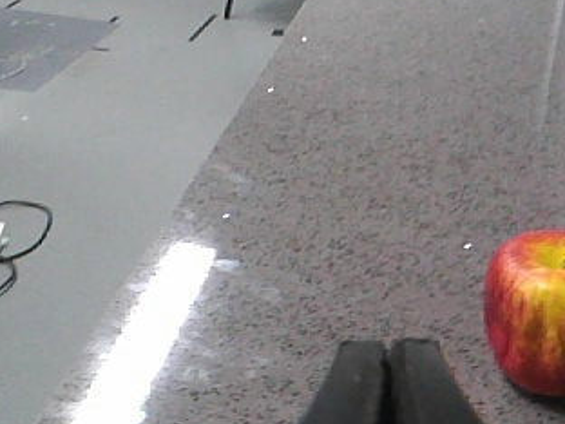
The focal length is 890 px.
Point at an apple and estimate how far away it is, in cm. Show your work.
Location: (558, 287)
Endpoints: (559, 231), (559, 395)
Span in the image = 395 − 231 = 164 px
Real span ≈ 7.7 cm
Depth = focal length × real span ÷ span in the image = 890 × 7.7 ÷ 164 = 41.8 cm
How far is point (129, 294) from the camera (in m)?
0.473
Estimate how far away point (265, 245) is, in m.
0.521
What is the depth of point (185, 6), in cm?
341.4
